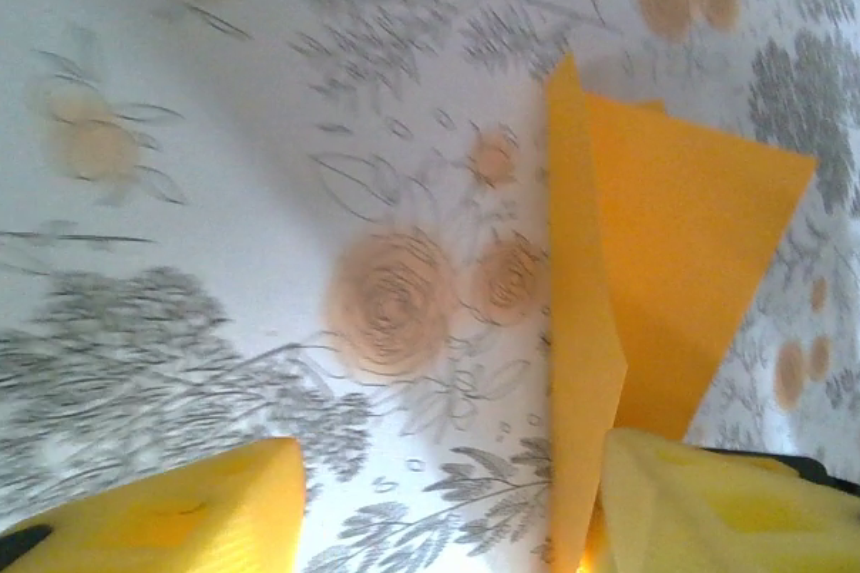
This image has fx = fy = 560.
Input: Give me the side offset to the paper seen at column 669, row 210, measured from the fingertips. I need it in cm.
Output: right by 7.9 cm
Input: Distance from the jaw tips to the paper seen at column 669, row 210 along the approach axis? I need it in cm.
Output: 11.5 cm
